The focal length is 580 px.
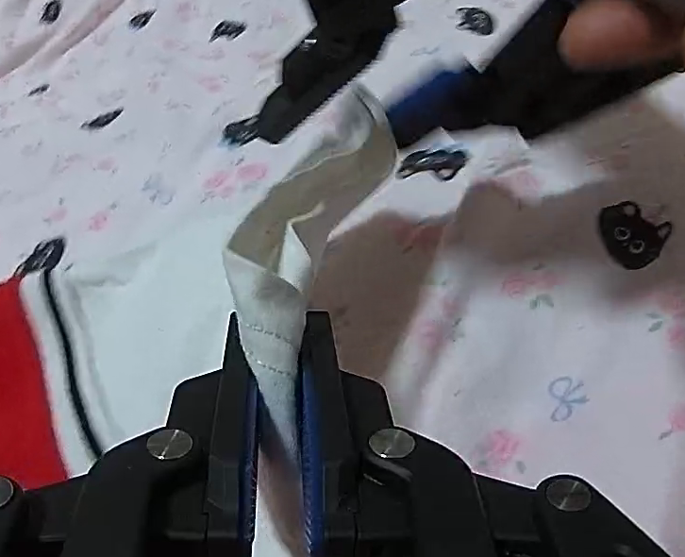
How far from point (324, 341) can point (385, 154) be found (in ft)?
0.219

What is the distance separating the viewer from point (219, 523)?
0.070m

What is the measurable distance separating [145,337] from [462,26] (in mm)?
282

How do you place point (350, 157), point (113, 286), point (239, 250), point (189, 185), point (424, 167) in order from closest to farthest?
point (239, 250), point (350, 157), point (113, 286), point (424, 167), point (189, 185)

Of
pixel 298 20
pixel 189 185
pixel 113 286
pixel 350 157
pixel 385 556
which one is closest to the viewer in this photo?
pixel 385 556

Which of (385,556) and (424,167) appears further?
(424,167)

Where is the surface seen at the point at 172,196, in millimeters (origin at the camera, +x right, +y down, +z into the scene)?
(-88, -41, 290)

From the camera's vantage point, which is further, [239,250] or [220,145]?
[220,145]

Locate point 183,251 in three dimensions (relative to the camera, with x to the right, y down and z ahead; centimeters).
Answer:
(-6.1, -1.0, 21.8)

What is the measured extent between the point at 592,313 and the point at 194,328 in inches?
5.26

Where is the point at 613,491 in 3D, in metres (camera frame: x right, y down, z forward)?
(0.074, 0.059, 0.139)

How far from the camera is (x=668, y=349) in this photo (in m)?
0.164

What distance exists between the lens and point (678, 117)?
0.782 feet

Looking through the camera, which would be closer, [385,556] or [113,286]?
[385,556]

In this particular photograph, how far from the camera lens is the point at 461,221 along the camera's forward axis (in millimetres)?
228

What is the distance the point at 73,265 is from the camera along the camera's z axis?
22.0 cm

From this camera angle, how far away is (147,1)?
53.1cm

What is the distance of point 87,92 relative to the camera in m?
0.433

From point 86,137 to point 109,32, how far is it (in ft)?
0.687

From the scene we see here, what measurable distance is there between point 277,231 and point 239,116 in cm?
23.1

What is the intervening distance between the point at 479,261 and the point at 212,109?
0.219 metres

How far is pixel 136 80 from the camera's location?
16.76 inches

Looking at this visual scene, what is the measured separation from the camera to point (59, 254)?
10.84 inches
